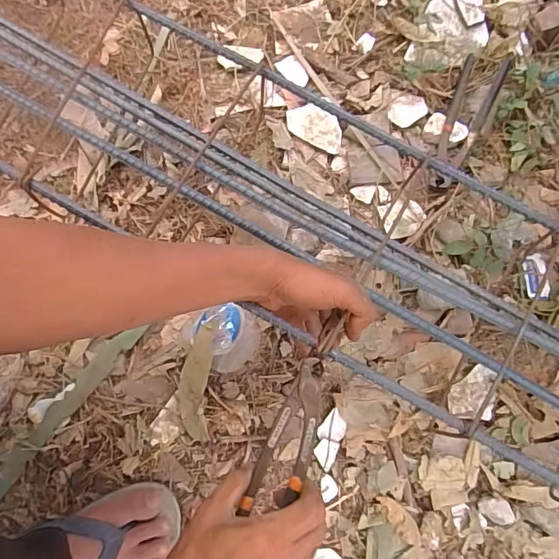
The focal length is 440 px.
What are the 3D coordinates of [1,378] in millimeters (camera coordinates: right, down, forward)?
(-333, 119, 529)

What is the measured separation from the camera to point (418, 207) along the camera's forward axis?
1.991 ft

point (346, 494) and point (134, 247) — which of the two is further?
point (346, 494)

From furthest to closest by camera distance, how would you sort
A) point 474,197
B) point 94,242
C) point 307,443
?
point 474,197 > point 307,443 > point 94,242

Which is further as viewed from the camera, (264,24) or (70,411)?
(264,24)

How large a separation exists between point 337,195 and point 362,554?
1.456 ft

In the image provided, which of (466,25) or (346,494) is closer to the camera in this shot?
(346,494)

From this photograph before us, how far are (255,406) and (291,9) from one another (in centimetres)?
57.6

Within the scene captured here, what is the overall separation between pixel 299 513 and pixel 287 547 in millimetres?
24

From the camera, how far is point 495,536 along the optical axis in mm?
510

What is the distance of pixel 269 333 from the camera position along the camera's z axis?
0.56 m

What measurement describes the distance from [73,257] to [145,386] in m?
0.29

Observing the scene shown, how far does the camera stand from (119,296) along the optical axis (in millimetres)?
309

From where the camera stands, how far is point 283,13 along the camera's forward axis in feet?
2.16

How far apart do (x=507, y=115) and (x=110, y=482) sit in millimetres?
711

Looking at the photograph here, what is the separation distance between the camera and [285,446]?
0.53 metres

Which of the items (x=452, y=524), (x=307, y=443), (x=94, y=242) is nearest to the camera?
(x=94, y=242)

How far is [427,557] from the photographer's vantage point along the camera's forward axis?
1.650 ft

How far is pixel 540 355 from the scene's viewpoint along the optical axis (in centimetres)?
56.2

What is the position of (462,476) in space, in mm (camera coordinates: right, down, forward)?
(217, 233, 521)

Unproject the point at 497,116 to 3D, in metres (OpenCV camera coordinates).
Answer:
(0.311, -0.233, 0.628)

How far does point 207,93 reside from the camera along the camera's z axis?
631 mm

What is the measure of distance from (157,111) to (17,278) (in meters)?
0.32
